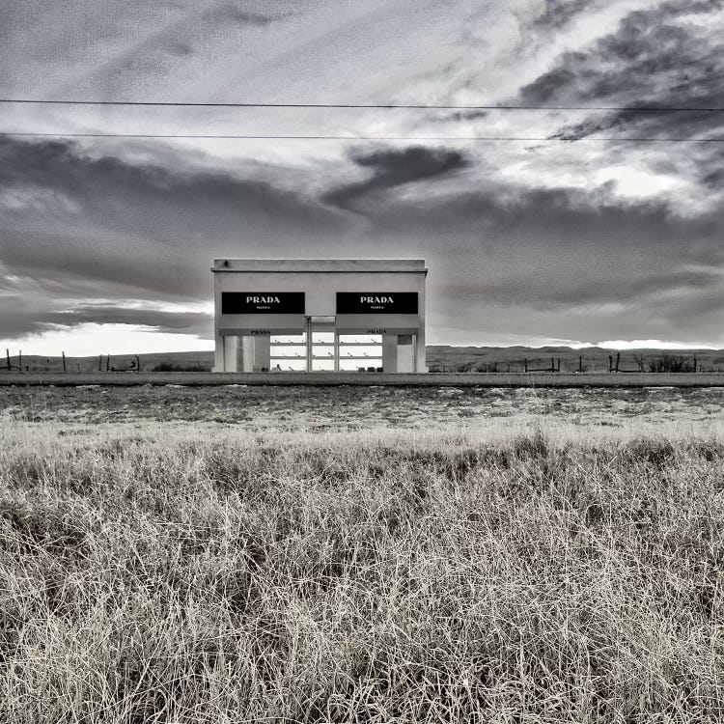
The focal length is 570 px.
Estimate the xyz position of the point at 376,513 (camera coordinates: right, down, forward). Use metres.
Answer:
(0.12, 1.20, 4.57)

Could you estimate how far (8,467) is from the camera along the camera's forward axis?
639 cm

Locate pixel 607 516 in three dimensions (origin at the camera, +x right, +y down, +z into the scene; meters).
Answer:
(2.03, 1.28, 4.75)

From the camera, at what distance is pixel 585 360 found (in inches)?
2904

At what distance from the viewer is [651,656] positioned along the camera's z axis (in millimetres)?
2463

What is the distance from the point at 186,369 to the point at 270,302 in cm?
1067

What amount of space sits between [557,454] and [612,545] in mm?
3327

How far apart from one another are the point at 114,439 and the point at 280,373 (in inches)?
812

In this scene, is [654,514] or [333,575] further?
[654,514]

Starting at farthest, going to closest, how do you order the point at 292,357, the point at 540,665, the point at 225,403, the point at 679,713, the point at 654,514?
the point at 292,357 > the point at 225,403 > the point at 654,514 > the point at 540,665 > the point at 679,713

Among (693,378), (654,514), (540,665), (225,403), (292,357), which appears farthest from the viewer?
(292,357)

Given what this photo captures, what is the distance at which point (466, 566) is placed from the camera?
3373 mm

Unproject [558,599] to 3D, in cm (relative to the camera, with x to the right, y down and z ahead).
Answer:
(104, 126, 304)

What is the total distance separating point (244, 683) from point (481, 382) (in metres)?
17.4

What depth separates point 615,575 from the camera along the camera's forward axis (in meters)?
3.28

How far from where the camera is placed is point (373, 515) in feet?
15.2

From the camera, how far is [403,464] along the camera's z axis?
6.32 metres

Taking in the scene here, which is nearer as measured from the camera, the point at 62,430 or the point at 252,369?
the point at 62,430

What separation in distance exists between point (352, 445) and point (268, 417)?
5310mm

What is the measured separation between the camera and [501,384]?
18828mm

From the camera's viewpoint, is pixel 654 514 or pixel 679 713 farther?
pixel 654 514

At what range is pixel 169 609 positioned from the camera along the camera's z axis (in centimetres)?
311

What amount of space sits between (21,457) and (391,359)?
26.9m
